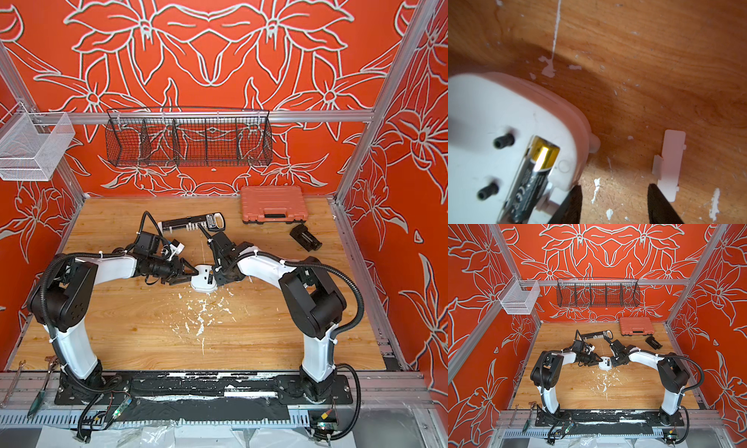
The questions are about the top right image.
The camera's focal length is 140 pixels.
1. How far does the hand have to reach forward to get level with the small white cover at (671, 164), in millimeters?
About 26mm
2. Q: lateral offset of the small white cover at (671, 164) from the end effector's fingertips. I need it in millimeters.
Right by 47mm
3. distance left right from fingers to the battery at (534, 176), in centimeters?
Left by 4.8cm
